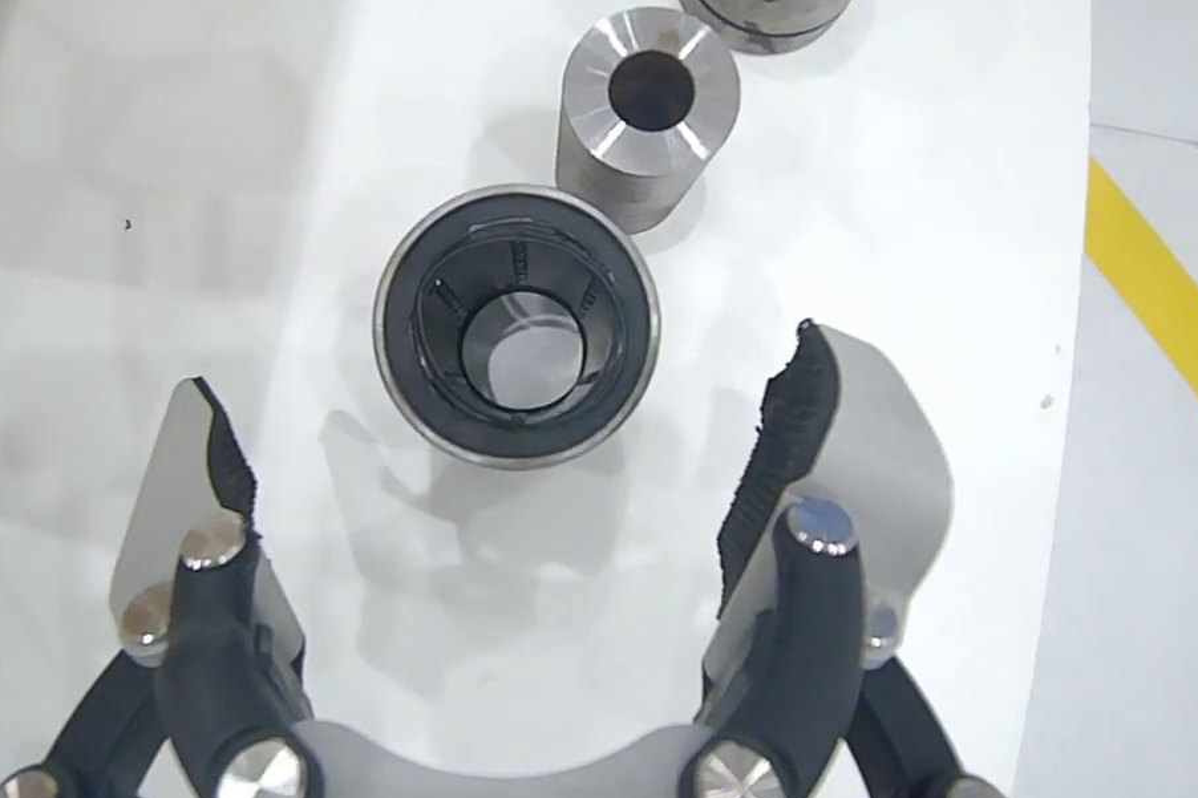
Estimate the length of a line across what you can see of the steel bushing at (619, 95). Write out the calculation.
Real span ≈ 3.7 cm
Edge pixels: (567, 61), (713, 157)
Apparent span = sqrt((713 - 567)^2 + (157 - 61)^2) = 175 px
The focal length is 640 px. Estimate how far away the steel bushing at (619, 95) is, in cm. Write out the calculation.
Depth = focal length * real span / apparent span = 640 * 3.7 / 175 = 13.5 cm
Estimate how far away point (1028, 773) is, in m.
0.71
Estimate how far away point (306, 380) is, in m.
0.18
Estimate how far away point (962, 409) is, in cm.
17.3
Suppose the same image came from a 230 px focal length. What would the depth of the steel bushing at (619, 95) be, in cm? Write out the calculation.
Depth = focal length * real span / apparent span = 230 * 3.7 / 175 = 4.9 cm
